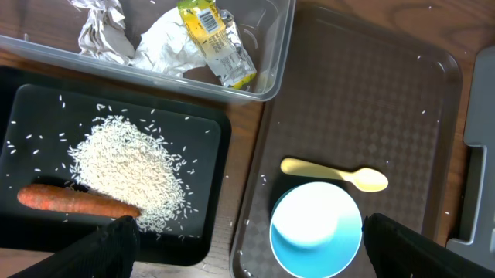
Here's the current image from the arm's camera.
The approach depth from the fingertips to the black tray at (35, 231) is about fifteen centimetres.
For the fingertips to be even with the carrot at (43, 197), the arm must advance fifteen centimetres.
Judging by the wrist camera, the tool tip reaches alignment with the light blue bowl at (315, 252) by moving down.
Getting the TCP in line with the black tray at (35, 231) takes twenty-five centimetres left and sixteen centimetres down.
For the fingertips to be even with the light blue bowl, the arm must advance seventeen centimetres.
